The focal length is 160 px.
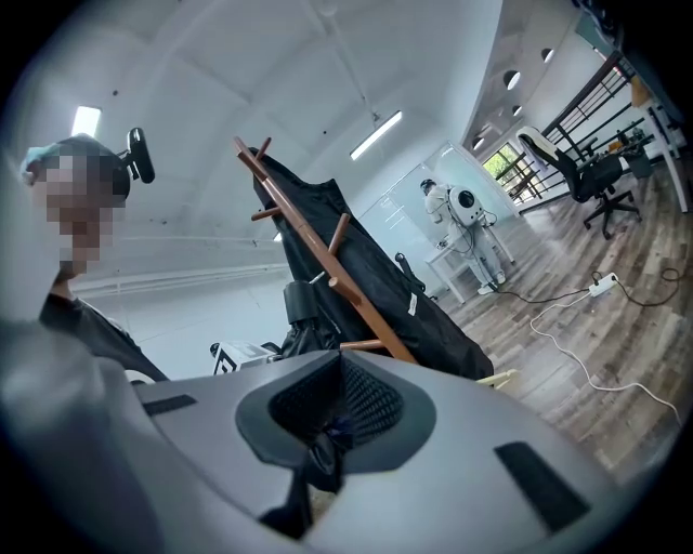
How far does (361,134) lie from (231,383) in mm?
4063

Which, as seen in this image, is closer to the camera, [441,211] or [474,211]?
[474,211]

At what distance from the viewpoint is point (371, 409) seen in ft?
0.234

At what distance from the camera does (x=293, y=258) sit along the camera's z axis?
17.58 inches

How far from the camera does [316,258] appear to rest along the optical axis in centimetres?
35.1

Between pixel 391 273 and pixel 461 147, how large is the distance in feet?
14.956

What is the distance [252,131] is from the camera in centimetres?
180.3

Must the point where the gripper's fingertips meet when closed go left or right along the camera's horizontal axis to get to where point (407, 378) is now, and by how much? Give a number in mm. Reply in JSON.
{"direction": "right", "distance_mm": 37}

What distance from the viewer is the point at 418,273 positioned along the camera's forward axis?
11.034ft

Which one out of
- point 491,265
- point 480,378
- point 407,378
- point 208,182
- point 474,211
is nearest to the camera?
point 407,378

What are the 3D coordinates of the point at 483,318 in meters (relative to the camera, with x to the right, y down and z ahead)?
(1.452, 0.485, 1.395)

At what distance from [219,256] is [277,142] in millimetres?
2467

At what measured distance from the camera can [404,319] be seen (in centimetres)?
30.6

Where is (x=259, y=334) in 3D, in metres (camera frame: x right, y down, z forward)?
(-1.772, 1.270, 2.995)

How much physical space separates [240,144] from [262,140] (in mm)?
2548

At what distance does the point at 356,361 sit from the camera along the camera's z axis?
0.089 m

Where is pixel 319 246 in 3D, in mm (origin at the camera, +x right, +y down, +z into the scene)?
(-56, -57, 342)

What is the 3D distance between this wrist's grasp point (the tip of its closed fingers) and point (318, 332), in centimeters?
9.2

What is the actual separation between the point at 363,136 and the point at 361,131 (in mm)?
135

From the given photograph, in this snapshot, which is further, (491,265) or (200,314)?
(200,314)

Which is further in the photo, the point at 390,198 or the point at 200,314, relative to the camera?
the point at 390,198

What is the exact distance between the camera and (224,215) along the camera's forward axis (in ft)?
9.081

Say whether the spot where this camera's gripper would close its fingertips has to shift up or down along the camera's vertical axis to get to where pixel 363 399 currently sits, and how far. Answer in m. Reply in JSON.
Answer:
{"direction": "down", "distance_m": 0.019}

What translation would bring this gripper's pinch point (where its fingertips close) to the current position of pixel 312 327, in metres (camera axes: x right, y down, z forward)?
(-0.034, 0.013, 0.082)

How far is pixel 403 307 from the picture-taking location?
312 mm

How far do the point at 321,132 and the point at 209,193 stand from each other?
7.617 feet

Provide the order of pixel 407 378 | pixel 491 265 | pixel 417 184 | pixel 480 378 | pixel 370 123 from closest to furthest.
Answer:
pixel 407 378
pixel 480 378
pixel 491 265
pixel 370 123
pixel 417 184
